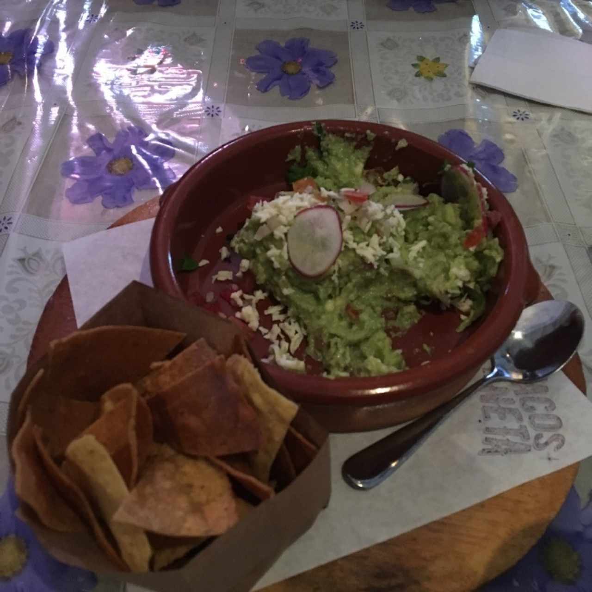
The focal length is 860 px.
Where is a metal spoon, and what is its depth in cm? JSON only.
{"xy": [508, 364], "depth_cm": 39.6}
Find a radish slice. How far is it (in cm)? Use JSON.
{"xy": [315, 240], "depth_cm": 39.9}
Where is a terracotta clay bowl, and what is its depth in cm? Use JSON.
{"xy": [437, 327], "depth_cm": 41.3}
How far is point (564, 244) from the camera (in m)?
0.495
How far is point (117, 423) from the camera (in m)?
0.299
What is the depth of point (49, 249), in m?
0.487
